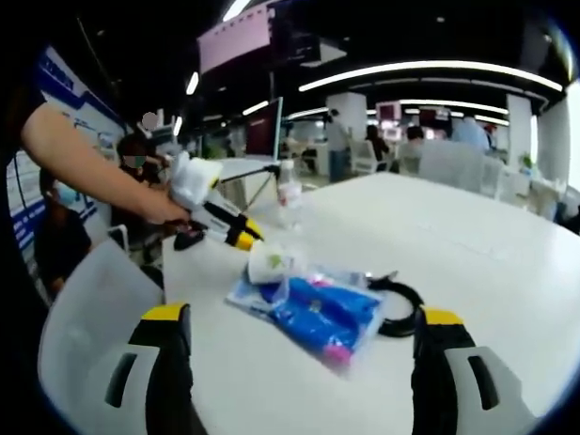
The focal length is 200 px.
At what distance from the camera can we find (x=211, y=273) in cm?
37.9

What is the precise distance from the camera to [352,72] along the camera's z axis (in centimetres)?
344.7

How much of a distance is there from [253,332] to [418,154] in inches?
93.05

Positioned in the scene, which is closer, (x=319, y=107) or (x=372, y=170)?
(x=372, y=170)

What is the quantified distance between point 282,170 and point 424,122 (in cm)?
332.9

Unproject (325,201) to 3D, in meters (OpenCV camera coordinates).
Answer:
(0.128, -0.057, 0.706)

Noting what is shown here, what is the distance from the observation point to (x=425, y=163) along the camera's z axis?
103.9 cm

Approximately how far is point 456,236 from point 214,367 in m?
0.576

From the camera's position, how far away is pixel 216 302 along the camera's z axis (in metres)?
0.303

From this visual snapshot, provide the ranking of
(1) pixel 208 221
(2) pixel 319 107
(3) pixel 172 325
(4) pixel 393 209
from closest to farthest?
(3) pixel 172 325, (1) pixel 208 221, (4) pixel 393 209, (2) pixel 319 107

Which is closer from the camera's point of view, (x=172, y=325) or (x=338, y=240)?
(x=172, y=325)

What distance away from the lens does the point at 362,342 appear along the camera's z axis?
174 mm

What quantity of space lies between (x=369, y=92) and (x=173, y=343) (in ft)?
20.604

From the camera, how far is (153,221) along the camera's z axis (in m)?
0.280

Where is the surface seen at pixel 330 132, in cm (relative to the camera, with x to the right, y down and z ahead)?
(75.7, -162.0, 351.1)

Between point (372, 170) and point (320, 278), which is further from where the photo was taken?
point (372, 170)

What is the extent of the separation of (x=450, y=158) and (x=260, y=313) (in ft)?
4.268

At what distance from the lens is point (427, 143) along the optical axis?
39.69 inches

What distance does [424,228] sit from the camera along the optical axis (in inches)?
17.37

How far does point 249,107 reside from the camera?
4.754 meters

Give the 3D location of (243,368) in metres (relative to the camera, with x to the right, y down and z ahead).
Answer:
(-0.059, 0.185, 0.188)

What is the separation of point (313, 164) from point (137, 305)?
180.79 inches

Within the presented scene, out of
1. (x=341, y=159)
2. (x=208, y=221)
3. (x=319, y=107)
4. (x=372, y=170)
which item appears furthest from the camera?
(x=319, y=107)
